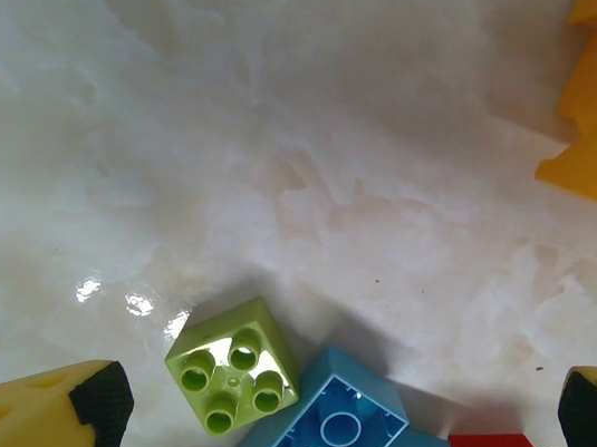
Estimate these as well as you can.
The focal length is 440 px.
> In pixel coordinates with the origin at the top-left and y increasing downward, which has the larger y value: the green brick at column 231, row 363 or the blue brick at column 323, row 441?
The blue brick
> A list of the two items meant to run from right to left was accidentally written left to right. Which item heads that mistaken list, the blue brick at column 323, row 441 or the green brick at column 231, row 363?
The green brick
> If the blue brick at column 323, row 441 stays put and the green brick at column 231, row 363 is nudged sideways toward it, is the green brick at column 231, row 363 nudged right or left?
Right
